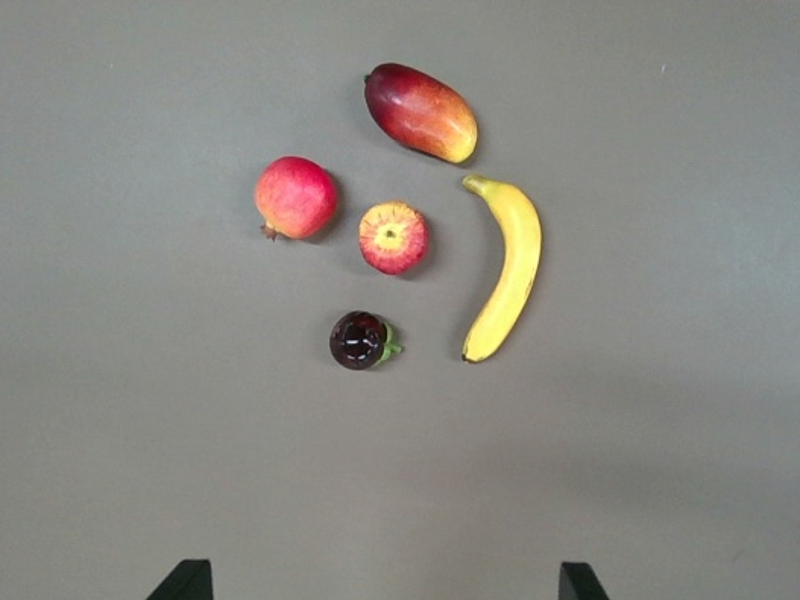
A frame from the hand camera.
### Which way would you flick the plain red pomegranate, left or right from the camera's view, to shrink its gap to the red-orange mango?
Right

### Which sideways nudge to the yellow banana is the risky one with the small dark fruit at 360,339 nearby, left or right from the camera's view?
Left

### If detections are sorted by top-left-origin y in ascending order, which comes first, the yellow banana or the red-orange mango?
The red-orange mango

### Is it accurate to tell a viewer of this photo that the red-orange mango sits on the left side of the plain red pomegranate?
No

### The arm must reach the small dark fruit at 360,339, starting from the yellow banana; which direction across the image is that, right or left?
Left

